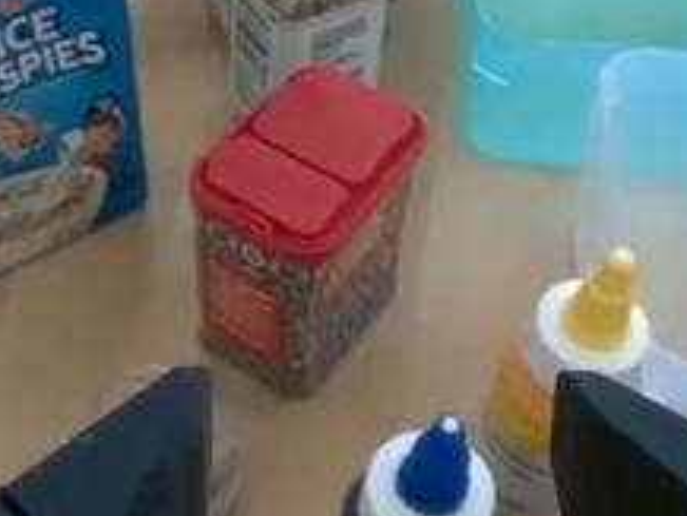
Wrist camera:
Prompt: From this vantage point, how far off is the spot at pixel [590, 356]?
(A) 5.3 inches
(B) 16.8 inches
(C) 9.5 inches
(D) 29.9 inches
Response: C

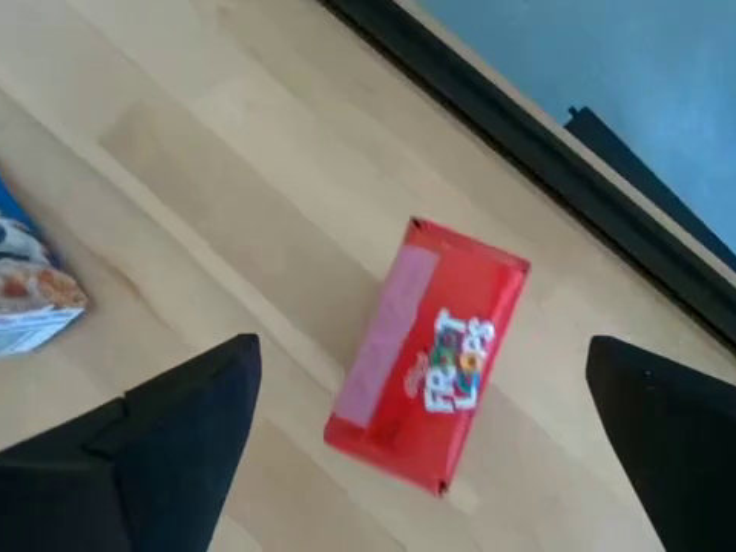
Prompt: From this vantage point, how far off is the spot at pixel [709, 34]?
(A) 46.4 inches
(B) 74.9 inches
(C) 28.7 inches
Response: A

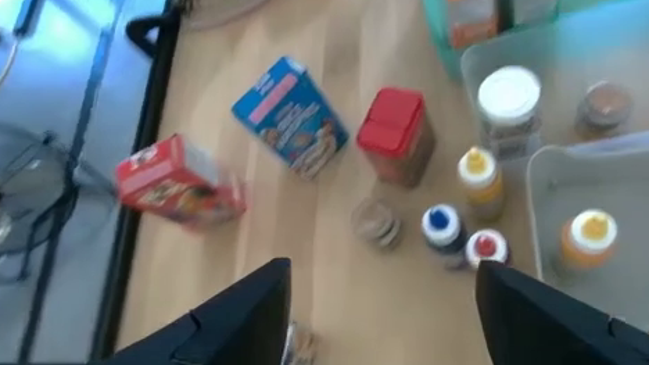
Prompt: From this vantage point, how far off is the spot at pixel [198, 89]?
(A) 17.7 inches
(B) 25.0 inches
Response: B

